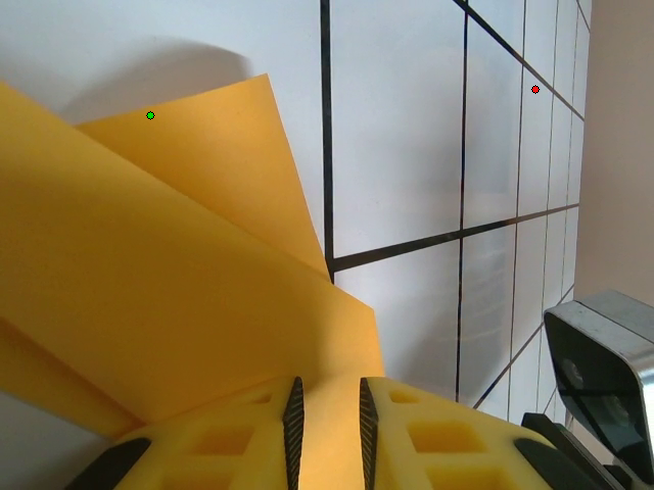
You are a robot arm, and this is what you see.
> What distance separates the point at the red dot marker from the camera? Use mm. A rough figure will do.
284
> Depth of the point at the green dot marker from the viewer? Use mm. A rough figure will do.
68
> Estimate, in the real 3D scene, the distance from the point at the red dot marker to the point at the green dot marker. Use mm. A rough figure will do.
295
